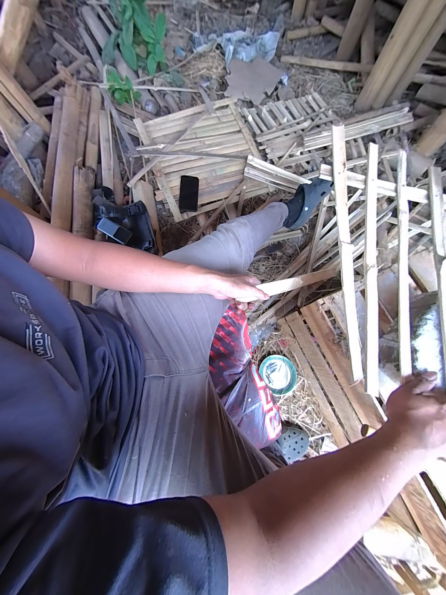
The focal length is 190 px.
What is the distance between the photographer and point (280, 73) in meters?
1.204

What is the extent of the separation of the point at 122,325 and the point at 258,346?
1.753ft

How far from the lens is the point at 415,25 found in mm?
847

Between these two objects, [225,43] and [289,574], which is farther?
[225,43]

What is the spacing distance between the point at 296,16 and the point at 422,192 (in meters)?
2.038

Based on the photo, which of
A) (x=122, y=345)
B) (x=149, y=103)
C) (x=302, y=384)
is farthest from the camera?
(x=149, y=103)

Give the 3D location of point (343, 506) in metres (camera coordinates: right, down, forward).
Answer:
(0.130, 0.225, 0.205)

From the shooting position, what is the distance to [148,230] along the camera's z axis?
73.5cm

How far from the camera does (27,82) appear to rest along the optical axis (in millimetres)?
976

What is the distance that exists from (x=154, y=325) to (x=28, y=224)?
230 mm

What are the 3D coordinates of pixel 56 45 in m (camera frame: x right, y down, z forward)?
(-0.955, -1.445, 1.089)

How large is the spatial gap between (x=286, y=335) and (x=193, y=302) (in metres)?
0.445

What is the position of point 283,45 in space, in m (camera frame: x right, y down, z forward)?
(0.424, -1.751, 1.321)

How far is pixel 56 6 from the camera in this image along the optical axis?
1190mm

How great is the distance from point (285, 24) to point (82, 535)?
2.444m

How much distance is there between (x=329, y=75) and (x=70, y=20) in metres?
1.645

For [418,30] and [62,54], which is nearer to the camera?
[418,30]

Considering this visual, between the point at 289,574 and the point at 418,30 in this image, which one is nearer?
the point at 289,574

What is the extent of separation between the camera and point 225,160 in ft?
2.891

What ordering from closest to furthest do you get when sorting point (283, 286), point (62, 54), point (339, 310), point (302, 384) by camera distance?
point (339, 310), point (283, 286), point (302, 384), point (62, 54)

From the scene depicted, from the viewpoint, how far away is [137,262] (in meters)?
0.344

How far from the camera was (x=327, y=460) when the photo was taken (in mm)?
247

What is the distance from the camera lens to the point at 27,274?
0.223m
